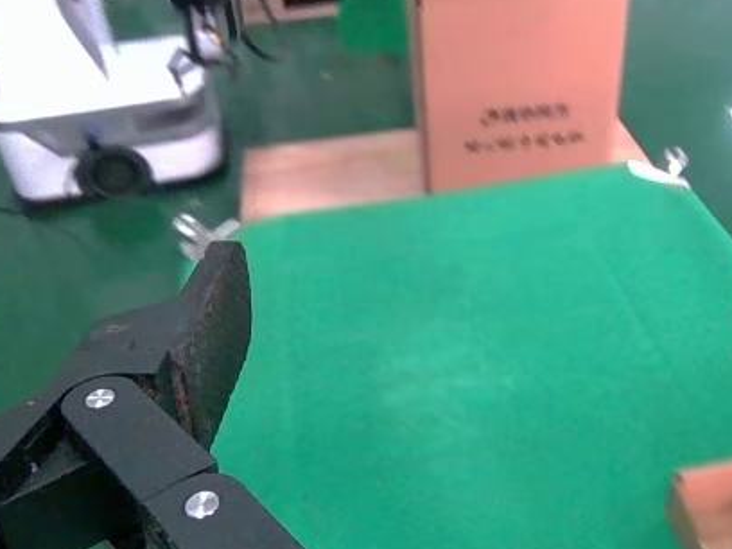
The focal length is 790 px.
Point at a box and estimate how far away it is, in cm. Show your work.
Location: (519, 24)
Edges: (413, 42), (625, 25)
Apparent span = √((625 − 413)² + (42 − 25)²) = 213 px
Physical span ≈ 37.9 cm
Depth = focal length × physical span ÷ apparent span = 790 × 37.9 ÷ 213 = 140.6 cm
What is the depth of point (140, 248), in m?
1.932
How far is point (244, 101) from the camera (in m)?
2.408
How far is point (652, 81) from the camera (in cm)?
231.5
